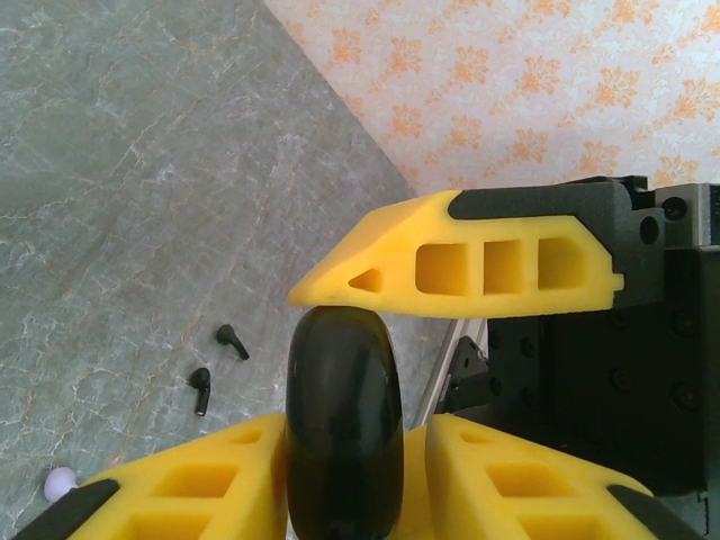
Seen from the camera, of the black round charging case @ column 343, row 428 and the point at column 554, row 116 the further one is the point at column 554, row 116.
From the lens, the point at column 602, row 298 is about 0.089 m away.
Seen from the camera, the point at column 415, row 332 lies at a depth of 0.520 m.
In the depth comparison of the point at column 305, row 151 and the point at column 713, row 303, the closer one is the point at column 713, row 303.
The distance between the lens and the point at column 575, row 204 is 0.087 m.
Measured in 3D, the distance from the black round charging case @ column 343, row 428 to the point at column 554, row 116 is 0.646 m.
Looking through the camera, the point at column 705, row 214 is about 0.102 m away.
